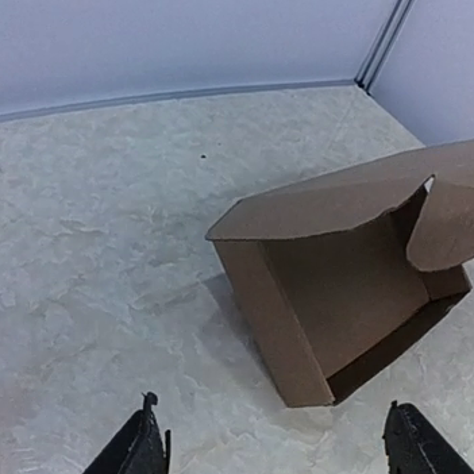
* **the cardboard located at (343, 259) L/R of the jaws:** Right.
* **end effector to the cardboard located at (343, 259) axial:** 35.9 cm.
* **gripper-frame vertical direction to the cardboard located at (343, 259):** Down.
